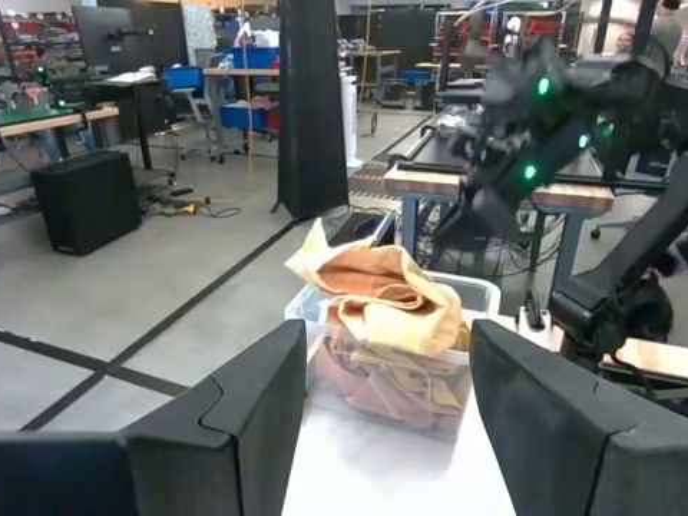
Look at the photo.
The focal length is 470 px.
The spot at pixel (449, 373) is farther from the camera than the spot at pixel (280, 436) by 0.449 m.
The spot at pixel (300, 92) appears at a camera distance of 3.256 m.
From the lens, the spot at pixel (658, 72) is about 0.476 m away.
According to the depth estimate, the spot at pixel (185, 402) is 0.066 m from the camera.
